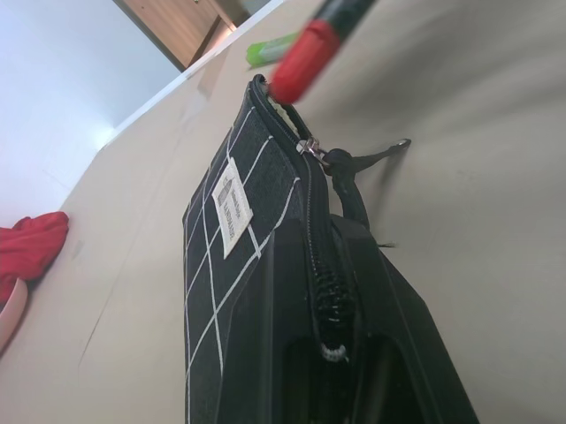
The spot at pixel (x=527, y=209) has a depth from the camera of 12 cm.
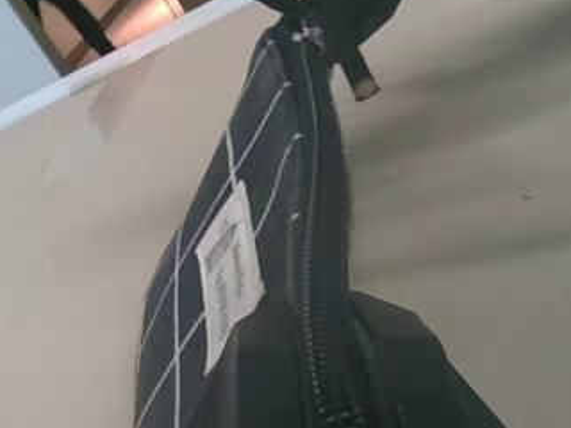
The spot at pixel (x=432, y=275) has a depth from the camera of 22 cm.
